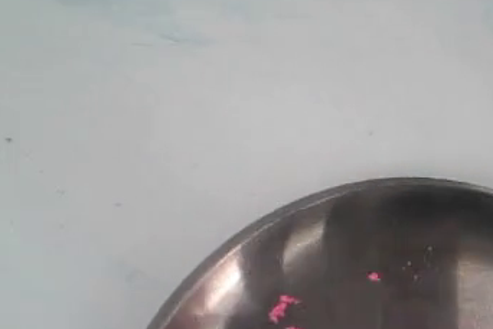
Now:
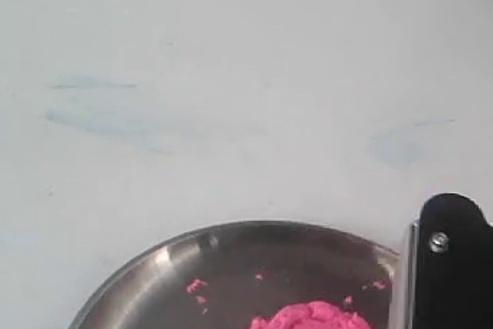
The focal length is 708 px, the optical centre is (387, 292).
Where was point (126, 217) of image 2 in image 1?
[148, 178]
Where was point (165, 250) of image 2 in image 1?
[233, 255]
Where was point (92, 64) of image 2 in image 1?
out of view
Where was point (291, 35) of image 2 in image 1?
out of view
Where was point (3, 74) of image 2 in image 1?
out of view
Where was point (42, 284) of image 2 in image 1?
out of view
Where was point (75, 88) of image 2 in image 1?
out of view
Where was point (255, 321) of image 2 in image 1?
out of view
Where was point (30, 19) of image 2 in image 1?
out of view
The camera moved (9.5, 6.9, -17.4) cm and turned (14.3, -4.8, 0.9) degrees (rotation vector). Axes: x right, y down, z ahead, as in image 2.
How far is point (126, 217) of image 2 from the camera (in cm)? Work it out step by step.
Match in image 1: (148, 178)
Lens distortion: small
Corrected for the turn = (148, 178) rotated by (-14.3, 4.8, -0.9) degrees = (214, 360)
Parallax in y = 360 - 217 = 143 px
Pixels from centre = 360 - 292 = 68 px
Depth = (focal length × move down - pixels from centre × move ahead) / parallax = (708 × 6.9 - 68 × (-17.4)) / 143 = (4885.2 - (-1183.2)) / 143 = 6068.4 / 143 = 42.4 cm
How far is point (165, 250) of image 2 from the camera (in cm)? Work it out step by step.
Match in image 1: (233, 255)
Lens distortion: small
Corrected for the turn = (233, 255) rotated by (-14.3, 4.8, -0.9) degrees = (293, 435)
Parallax in y = 435 - 250 = 185 px
Pixels from centre = 435 - 292 = 143 px
Depth = (focal length × move down - pixels from centre × move ahead) / parallax = (708 × 6.9 - 143 × (-17.4)) / 185 = (4885.2 - (-2488.2)) / 185 = 7373.4 / 185 = 39.9 cm
